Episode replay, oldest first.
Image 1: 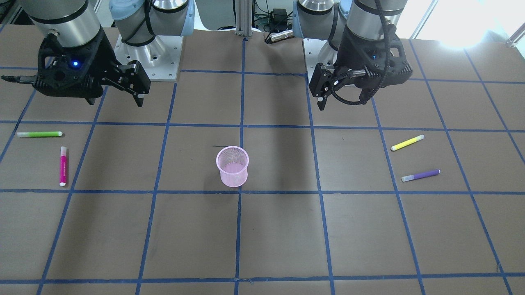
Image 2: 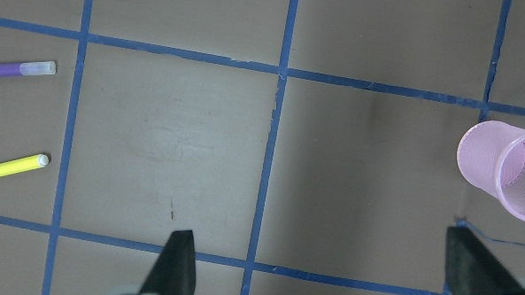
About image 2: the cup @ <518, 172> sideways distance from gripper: Right 25.6 centimetres.
